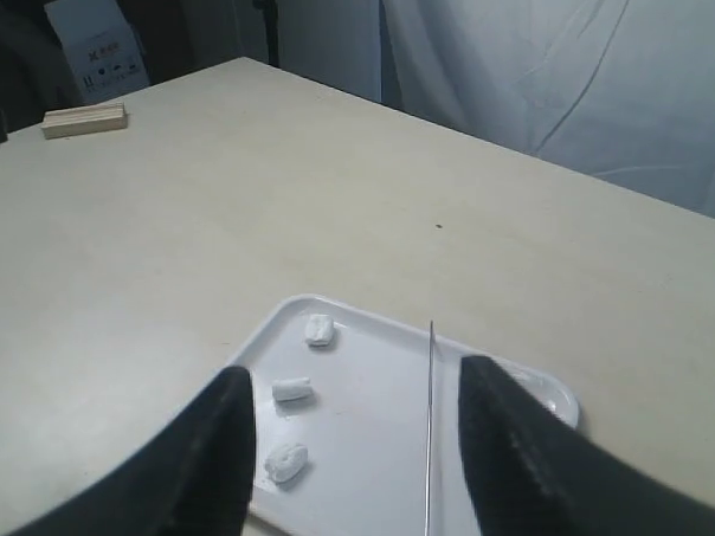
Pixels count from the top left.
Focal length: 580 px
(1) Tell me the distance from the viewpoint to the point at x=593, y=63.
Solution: 0.768 metres
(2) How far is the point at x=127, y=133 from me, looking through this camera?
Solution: 0.849 metres
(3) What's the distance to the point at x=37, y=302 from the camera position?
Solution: 0.562 metres
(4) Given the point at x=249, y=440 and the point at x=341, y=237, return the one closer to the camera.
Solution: the point at x=249, y=440
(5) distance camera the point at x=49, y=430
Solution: 0.446 metres
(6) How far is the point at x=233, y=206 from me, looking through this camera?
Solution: 0.681 metres
